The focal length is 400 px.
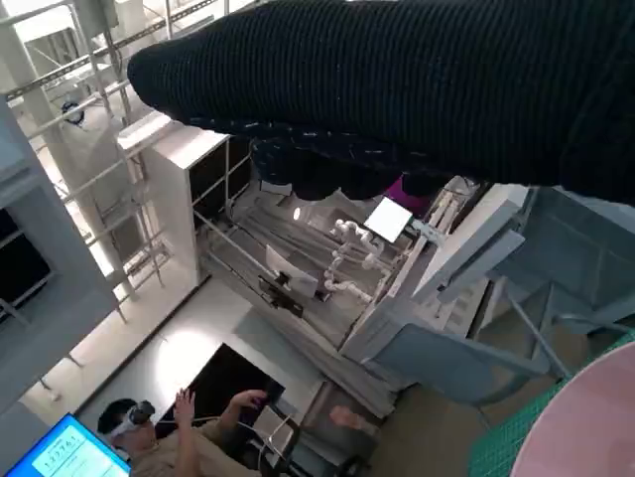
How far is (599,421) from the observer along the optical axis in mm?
302

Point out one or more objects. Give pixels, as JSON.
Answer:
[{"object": "person", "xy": [170, 437]}]

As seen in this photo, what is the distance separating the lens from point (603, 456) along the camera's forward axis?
0.30 metres

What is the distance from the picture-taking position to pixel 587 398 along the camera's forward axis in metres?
0.30

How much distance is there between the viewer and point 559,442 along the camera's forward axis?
0.31m

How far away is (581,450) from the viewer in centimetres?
30.6
